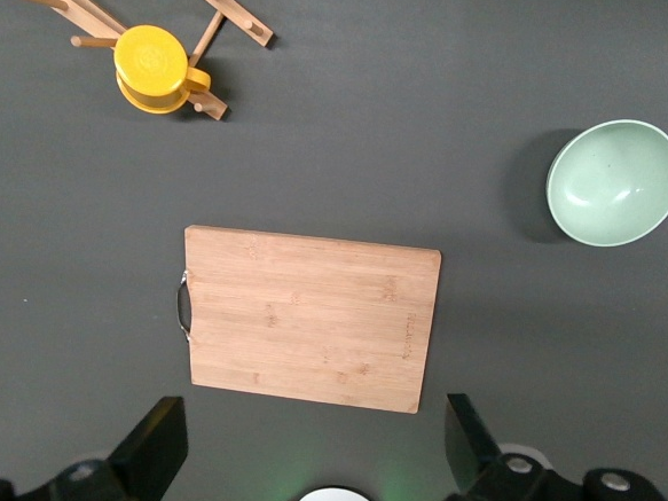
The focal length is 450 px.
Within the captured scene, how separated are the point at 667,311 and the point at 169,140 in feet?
2.183

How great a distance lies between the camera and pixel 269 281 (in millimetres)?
590

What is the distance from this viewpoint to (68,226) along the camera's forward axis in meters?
0.618

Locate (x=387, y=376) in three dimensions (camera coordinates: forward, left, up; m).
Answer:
(0.610, -0.075, -0.174)

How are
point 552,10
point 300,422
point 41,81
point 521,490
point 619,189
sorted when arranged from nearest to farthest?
point 521,490 → point 552,10 → point 619,189 → point 41,81 → point 300,422

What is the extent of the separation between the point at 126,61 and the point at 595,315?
0.613 meters

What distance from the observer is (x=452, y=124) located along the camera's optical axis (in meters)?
0.516

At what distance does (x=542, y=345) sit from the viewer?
57.9 centimetres

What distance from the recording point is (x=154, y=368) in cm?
66.8

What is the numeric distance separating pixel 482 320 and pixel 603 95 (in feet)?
0.983

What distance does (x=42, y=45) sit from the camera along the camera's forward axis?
55.1 centimetres

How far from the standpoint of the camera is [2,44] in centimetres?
55.7

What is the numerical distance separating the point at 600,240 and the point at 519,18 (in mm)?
260

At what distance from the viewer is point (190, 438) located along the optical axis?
0.698m

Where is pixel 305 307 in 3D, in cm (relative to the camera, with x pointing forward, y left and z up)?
(59.4, 3.8, -7.7)

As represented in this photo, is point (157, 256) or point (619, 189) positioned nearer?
point (619, 189)

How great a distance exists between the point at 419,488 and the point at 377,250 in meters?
0.391

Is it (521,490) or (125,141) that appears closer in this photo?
(521,490)

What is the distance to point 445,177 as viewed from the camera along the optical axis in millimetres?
534

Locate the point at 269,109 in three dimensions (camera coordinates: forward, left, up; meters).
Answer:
(0.538, 0.077, 0.170)

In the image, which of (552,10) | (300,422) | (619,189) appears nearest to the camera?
(552,10)

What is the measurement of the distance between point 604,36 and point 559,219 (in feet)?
0.659

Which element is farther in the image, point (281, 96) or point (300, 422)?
point (300, 422)
